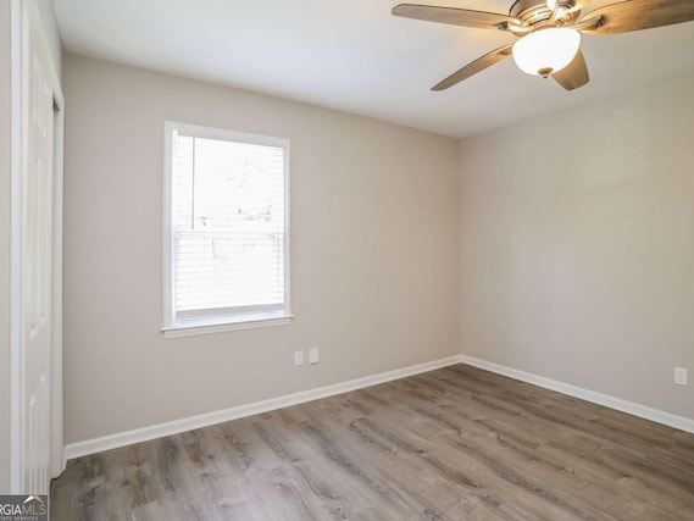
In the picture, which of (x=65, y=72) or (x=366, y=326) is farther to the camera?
(x=366, y=326)

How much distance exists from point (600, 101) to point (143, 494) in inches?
168

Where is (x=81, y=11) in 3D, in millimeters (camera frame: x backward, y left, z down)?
(-2144, 1406, -1318)

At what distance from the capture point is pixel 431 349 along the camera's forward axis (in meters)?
4.32

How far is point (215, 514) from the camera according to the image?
2.03m

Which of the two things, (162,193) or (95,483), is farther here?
(162,193)

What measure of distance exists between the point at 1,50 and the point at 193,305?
6.72 feet

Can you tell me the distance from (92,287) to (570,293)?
3.79 metres

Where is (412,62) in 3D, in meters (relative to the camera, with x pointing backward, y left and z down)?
(-2.64, -0.44, -1.33)

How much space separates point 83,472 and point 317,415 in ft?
5.06

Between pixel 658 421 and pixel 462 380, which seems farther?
pixel 462 380

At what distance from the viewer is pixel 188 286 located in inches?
118

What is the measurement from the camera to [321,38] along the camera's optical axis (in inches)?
92.2

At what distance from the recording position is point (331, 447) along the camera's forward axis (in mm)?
2673

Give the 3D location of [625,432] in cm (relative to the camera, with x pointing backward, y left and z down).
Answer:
(-278, -200, 124)

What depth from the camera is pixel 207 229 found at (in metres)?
3.03

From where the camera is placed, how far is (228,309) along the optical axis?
3.15 meters

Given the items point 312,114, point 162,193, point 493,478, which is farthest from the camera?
point 312,114

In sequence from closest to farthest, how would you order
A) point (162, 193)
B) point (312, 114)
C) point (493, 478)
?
1. point (493, 478)
2. point (162, 193)
3. point (312, 114)

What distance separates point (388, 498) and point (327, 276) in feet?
6.24

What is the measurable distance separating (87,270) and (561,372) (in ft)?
12.8

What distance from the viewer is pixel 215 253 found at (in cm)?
307

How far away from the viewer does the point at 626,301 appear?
313 centimetres
